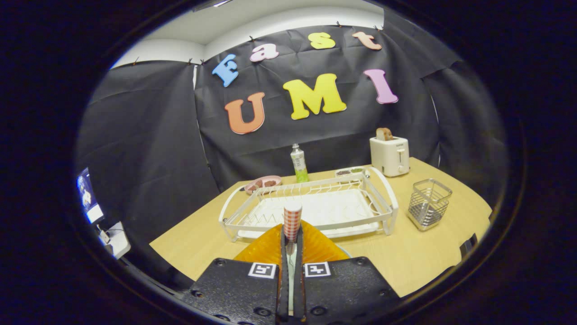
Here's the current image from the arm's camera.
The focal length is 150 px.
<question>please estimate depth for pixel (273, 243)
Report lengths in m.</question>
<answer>0.098 metres</answer>
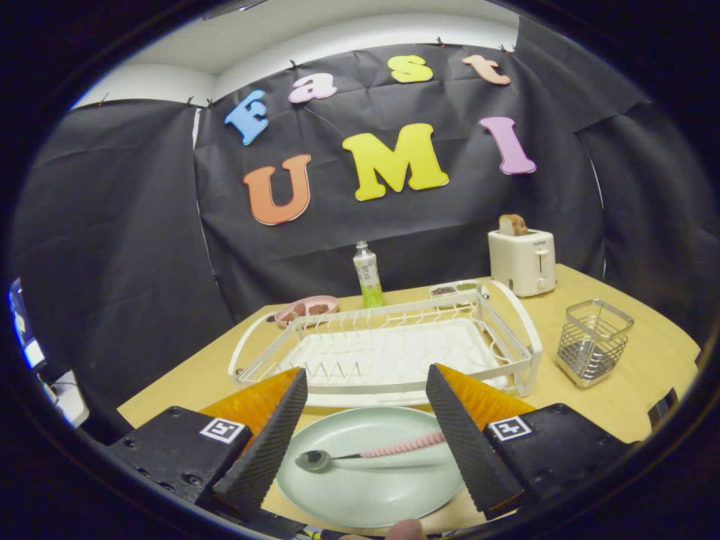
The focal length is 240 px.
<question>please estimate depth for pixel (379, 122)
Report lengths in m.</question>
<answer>0.785 metres</answer>
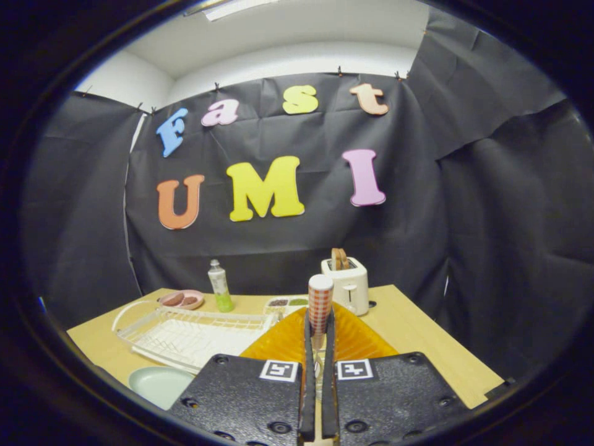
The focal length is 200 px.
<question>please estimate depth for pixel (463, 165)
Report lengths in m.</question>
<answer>0.563 metres</answer>
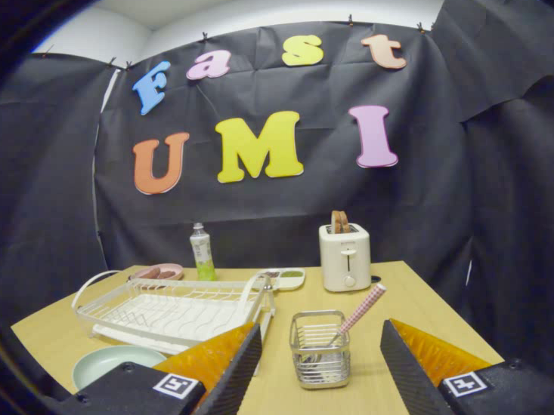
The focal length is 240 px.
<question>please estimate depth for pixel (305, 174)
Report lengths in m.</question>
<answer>0.927 metres</answer>
